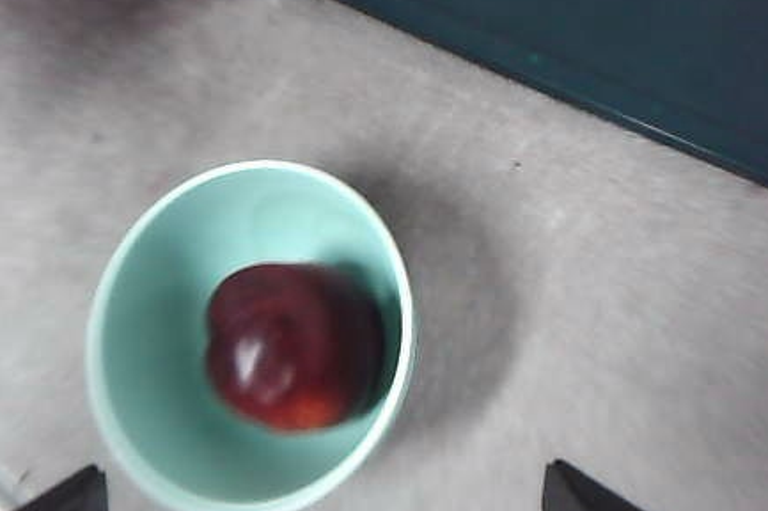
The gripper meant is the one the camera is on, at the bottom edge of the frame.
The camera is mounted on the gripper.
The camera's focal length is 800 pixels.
> My fingers vs the dark tray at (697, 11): how far apart, left to right?
1) 13.0 cm to the left
2) 13.0 cm to the right
2
> In the approach direction, what's the distance between the fingertips and the dark tray?
1) 19.5 cm
2) 30.0 cm
1
> What lateral offset do the fingertips have to make up to be aligned with the teal bowl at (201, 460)?
1) 4.6 cm to the right
2) 4.6 cm to the left
2
> How far past the fingertips, in the pointing direction, is the teal bowl?
1) 4.8 cm
2) 14.9 cm
3) 8.5 cm
4) 2.7 cm
2
> How far is the dark tray from the tool's pointing line, up or down, in the wrist camera image?
1) 6.4 cm up
2) 6.4 cm down
1
